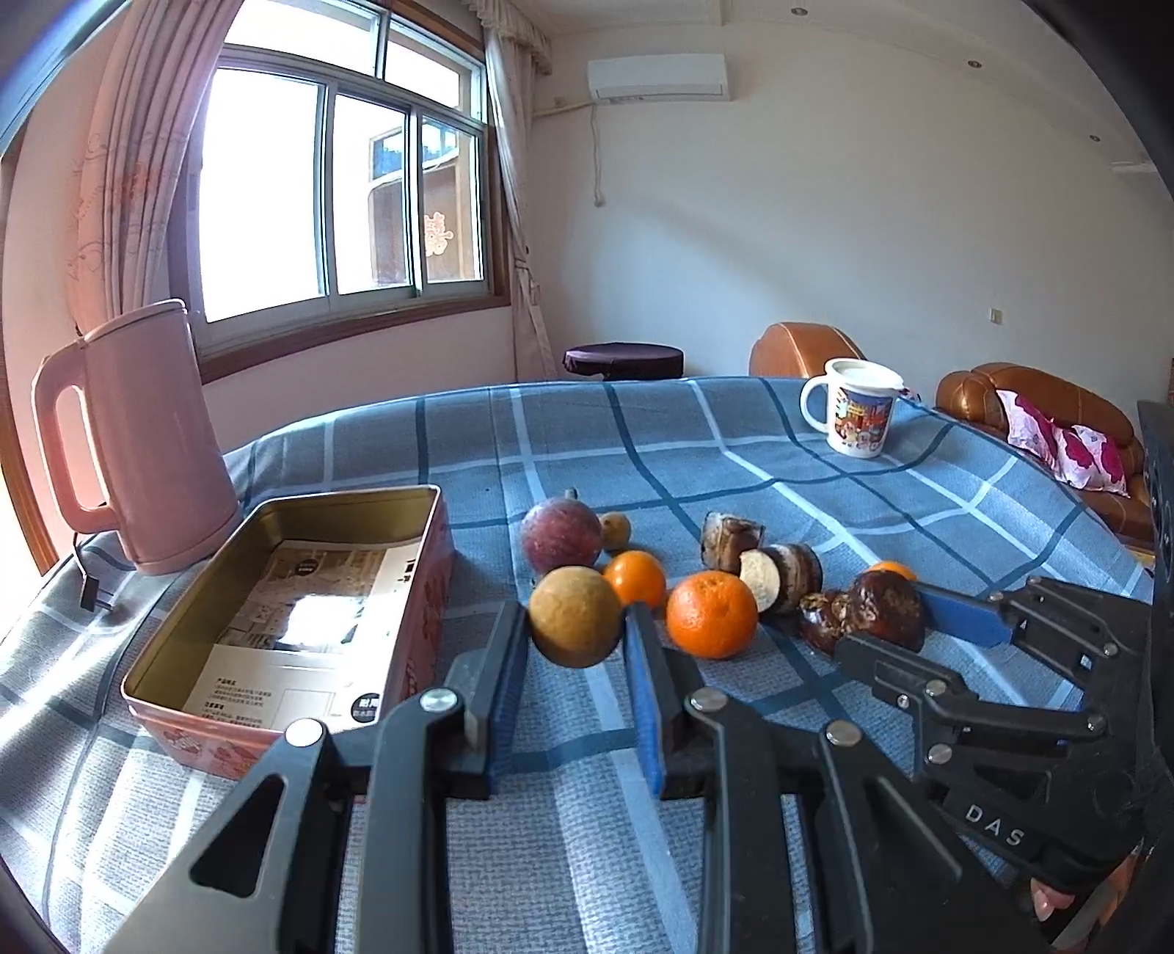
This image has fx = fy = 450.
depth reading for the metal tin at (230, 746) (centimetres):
11.7
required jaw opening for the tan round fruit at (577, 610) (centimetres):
2.3
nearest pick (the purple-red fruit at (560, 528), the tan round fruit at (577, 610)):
tan round fruit
